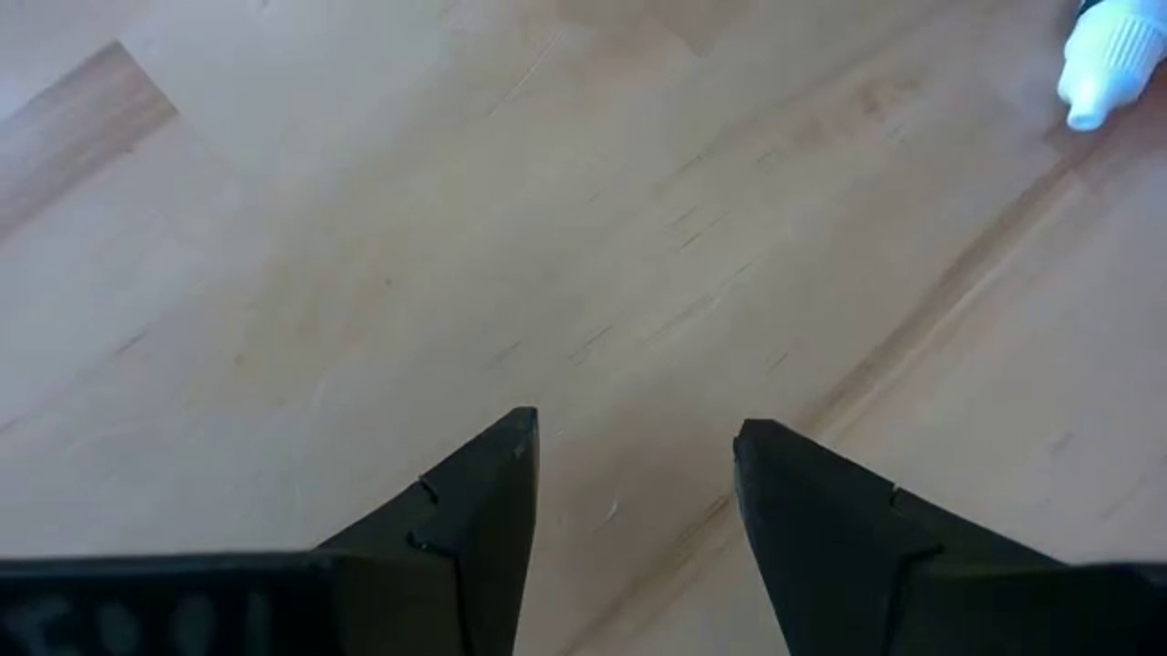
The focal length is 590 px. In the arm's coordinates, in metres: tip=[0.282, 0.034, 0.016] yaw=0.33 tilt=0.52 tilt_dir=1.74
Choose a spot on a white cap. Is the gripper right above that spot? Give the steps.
White cap: pixel (1104, 73)
Where the gripper would land: (630, 436)
Offset right in the image: about 0.097 m
Offset up in the image: about 0.074 m
Image right, in the arm's axes = (cos(yaw), sin(yaw)) = (cos(0.33), sin(0.33)) = (0.946, 0.324)
Image up, in the arm's axes = (-sin(yaw), cos(yaw)) = (-0.324, 0.946)
Move = offset right * image right + offset up * image up = 0.097 * (0.946, 0.324) + 0.074 * (-0.324, 0.946) = (0.068, 0.101) m
Target = tip + move = (0.282, 0.034) + (0.068, 0.101) = (0.350, 0.135) m
Length of the move = sqrt(0.068^2 + 0.101^2) = 0.122 m
Lined up (within 0.02 m)? 0.122 >= 0.02, so no
